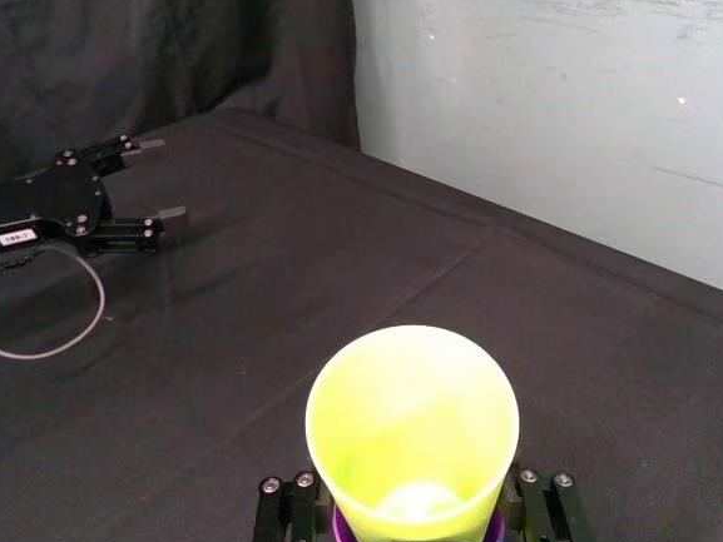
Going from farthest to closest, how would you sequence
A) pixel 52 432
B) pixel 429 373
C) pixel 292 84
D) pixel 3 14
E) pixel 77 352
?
pixel 292 84
pixel 3 14
pixel 77 352
pixel 52 432
pixel 429 373

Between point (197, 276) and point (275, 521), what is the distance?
0.36 m

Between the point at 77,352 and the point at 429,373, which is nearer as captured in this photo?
the point at 429,373

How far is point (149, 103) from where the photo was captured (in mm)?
780

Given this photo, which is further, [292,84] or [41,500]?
[292,84]

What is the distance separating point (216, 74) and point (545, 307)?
2.204 feet

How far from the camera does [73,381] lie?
0.38m

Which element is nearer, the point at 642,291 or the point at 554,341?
the point at 554,341

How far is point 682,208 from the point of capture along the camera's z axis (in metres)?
0.62

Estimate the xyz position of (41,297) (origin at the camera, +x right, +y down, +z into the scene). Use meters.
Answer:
(-0.303, 0.025, 0.476)

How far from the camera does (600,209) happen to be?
716 mm

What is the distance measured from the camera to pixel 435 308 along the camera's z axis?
1.307 feet

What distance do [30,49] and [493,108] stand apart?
656mm

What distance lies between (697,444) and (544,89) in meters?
0.56

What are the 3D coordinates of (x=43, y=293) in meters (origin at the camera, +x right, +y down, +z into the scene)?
(-0.304, 0.022, 0.480)

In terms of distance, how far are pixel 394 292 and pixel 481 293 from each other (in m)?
0.07

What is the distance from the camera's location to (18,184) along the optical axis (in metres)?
0.35

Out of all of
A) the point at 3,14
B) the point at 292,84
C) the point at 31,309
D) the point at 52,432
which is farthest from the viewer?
the point at 292,84

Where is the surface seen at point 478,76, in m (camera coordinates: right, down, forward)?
(0.184, -0.307, 0.778)

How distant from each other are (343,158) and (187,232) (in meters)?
0.22

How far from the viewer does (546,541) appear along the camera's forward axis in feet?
0.45

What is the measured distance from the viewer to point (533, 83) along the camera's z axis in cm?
70.9

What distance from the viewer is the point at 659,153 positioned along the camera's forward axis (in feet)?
2.02
